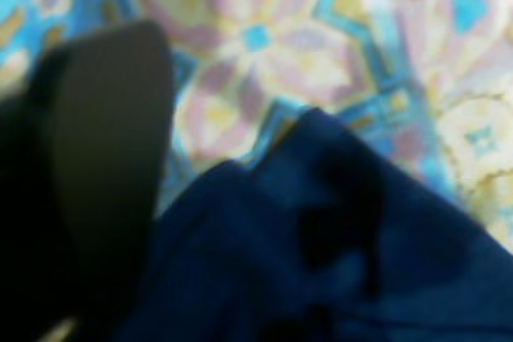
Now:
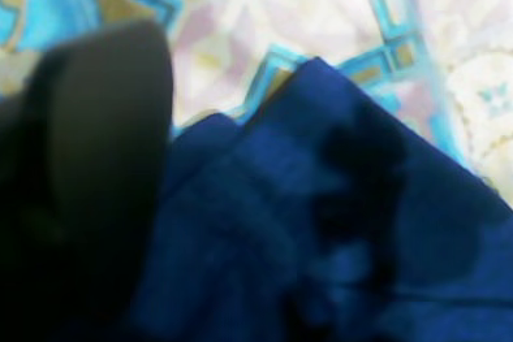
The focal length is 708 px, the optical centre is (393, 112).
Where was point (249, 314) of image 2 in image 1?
[259, 340]
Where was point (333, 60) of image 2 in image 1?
[332, 109]
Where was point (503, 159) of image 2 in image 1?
[488, 195]
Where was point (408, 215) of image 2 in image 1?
[402, 248]
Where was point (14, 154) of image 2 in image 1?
on the gripper
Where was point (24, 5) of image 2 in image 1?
hidden
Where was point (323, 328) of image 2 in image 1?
out of view
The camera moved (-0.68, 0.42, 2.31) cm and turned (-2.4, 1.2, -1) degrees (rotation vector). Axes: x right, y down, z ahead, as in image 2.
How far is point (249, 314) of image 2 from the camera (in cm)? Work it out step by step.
Match in image 1: (259, 340)
Lens distortion: small
With the camera's turn undone = (259, 340) rotated by (2.4, -1.2, 1) degrees = (242, 306)
Parallax in y = 306 − 314 = -8 px, too small to triangulate
Depth by eye ≈ 19.4 cm
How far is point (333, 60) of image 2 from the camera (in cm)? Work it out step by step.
Match in image 1: (332, 109)
Lens distortion: small
With the camera's turn undone = (332, 109) rotated by (2.4, -1.2, 1) degrees = (317, 78)
Parallax in y = 78 − 60 = 18 px
Pixels from centre = 78 − 112 = -34 px
Depth = (focal length × move down − pixels from centre × move ahead) / parallax = (708 × 0.42 − (-34) × 2.31) / 18 = (297.36 − (-78.54)) / 18 = 375.9 / 18 = 20.9 cm
